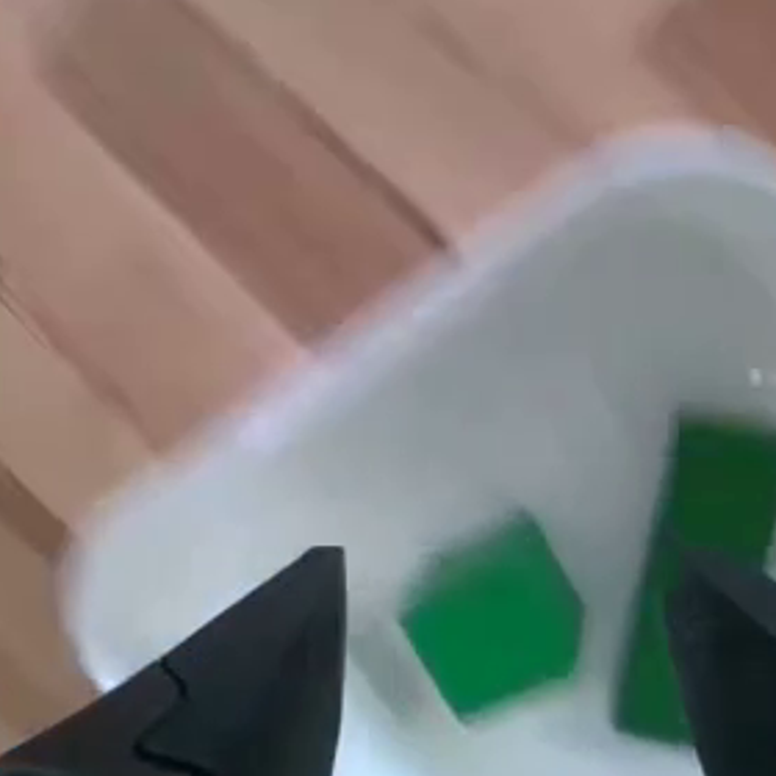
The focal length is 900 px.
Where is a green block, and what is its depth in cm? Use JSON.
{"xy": [489, 619], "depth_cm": 20.2}
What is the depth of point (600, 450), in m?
0.21
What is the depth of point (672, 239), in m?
0.20
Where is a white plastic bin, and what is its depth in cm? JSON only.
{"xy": [644, 297], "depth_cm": 20.1}
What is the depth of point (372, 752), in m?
0.25
